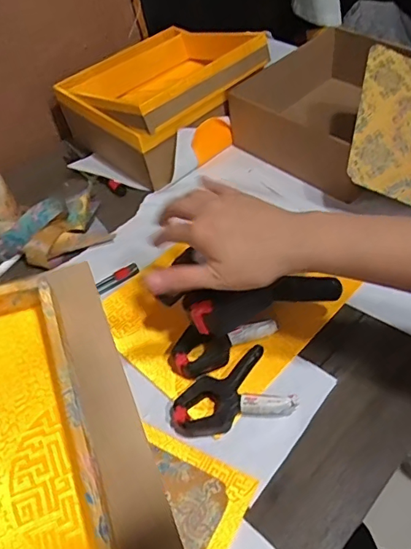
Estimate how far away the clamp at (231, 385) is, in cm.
46.2
